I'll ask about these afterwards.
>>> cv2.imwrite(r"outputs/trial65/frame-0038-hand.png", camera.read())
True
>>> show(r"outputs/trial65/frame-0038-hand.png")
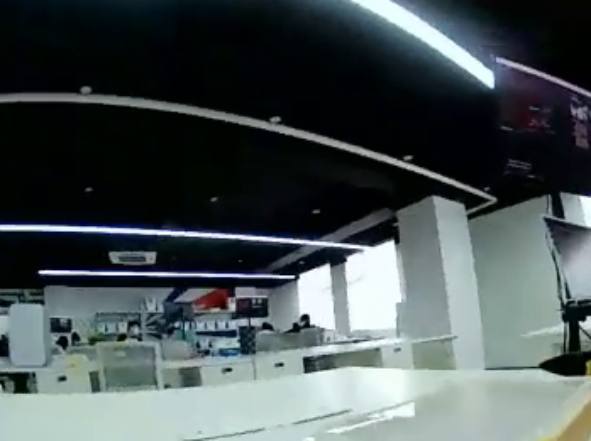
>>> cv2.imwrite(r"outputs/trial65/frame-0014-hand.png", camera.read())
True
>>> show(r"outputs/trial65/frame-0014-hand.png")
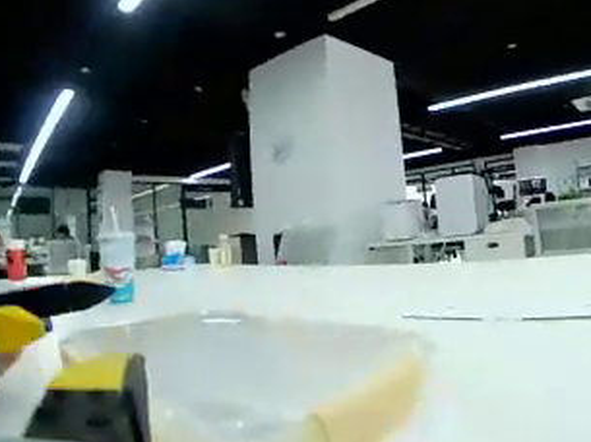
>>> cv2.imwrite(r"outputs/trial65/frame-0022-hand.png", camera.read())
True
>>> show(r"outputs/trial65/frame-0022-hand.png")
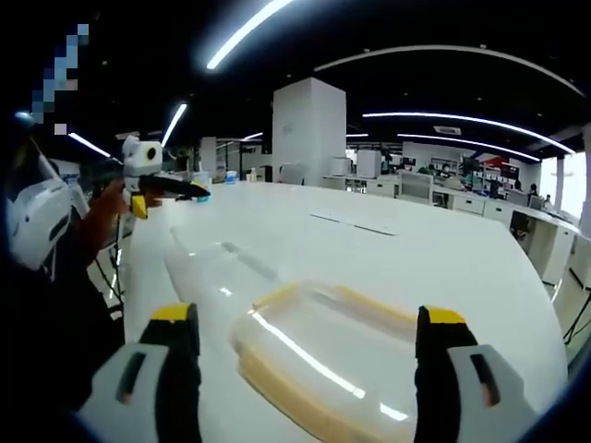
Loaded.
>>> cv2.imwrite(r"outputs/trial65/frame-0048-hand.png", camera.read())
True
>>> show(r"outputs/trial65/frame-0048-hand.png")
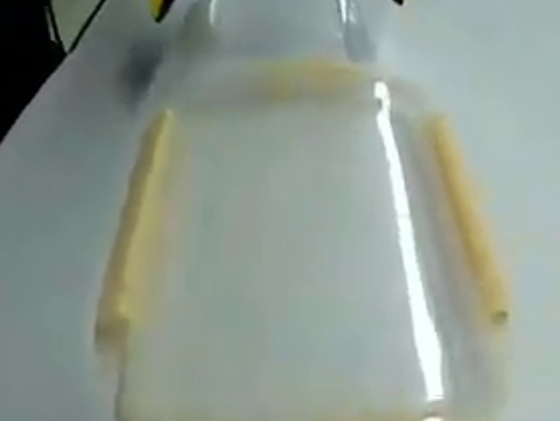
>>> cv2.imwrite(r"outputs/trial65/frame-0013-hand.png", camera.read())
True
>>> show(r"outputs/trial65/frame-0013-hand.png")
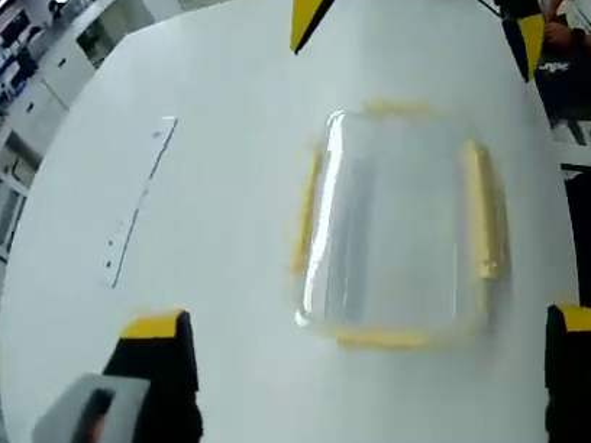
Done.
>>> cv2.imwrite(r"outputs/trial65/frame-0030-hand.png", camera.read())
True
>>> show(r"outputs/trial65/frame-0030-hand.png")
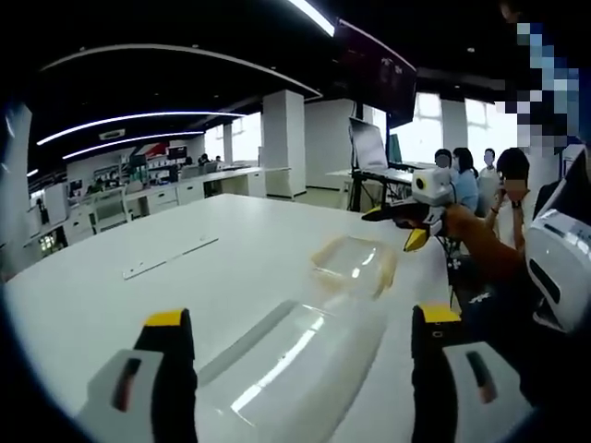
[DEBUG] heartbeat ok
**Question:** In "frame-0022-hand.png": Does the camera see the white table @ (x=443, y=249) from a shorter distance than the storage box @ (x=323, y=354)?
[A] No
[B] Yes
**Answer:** [A] No

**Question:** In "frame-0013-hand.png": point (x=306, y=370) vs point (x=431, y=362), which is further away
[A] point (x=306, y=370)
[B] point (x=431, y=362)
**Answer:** [A] point (x=306, y=370)

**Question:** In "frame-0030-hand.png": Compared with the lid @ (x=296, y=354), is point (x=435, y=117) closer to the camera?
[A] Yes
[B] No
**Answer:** [B] No

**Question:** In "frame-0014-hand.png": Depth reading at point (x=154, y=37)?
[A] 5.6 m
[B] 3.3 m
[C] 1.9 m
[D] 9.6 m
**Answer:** [B] 3.3 m

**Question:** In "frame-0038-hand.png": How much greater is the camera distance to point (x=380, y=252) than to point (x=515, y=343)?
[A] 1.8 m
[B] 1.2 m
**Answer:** [A] 1.8 m

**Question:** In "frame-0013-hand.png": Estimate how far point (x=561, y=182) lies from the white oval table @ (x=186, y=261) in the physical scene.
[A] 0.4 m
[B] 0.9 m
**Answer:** [A] 0.4 m

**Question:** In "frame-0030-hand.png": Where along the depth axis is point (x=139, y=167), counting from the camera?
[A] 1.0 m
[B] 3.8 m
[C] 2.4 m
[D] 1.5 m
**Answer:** [B] 3.8 m

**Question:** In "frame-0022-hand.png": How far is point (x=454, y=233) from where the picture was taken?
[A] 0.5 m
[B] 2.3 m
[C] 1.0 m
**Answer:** [A] 0.5 m

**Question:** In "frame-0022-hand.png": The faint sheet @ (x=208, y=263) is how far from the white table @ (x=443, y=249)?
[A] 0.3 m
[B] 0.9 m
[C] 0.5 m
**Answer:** [C] 0.5 m

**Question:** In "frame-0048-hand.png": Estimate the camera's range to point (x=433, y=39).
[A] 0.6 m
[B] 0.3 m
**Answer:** [B] 0.3 m

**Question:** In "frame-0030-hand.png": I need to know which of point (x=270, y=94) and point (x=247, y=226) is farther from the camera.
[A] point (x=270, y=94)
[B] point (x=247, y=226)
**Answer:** [A] point (x=270, y=94)

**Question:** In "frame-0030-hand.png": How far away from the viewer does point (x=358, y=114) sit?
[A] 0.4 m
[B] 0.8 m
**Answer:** [B] 0.8 m

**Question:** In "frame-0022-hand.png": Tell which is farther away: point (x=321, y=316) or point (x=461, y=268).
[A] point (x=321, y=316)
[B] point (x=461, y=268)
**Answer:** [B] point (x=461, y=268)

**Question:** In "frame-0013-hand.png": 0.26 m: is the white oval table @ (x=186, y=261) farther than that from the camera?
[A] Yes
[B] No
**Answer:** [A] Yes

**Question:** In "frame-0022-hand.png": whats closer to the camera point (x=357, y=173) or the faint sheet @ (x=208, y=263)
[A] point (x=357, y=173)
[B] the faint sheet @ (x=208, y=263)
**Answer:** [B] the faint sheet @ (x=208, y=263)

